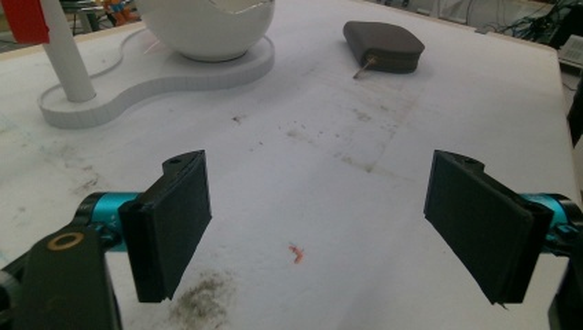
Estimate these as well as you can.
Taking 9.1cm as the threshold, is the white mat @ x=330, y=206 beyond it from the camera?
yep

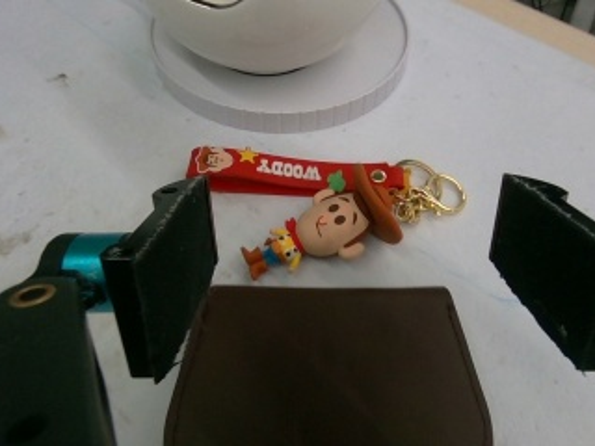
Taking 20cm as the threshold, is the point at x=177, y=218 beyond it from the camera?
nope

